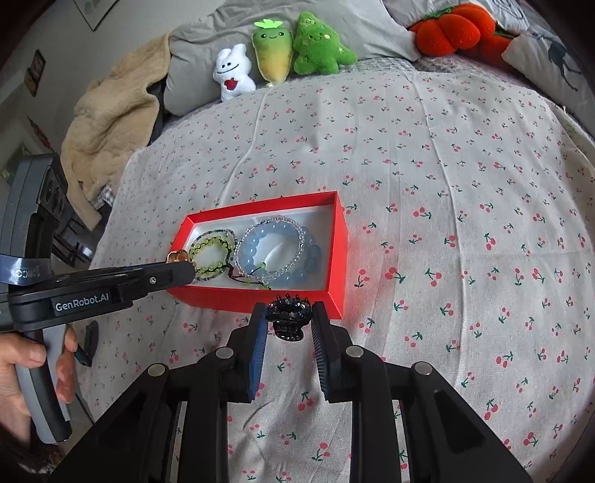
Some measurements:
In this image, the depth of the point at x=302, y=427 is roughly 14 centimeters.
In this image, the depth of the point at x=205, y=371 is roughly 7 centimeters.
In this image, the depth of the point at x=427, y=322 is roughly 15 centimeters.
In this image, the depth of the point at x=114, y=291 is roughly 9 centimeters.
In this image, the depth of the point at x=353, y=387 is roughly 7 centimeters.
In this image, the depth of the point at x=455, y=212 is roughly 18 centimeters.
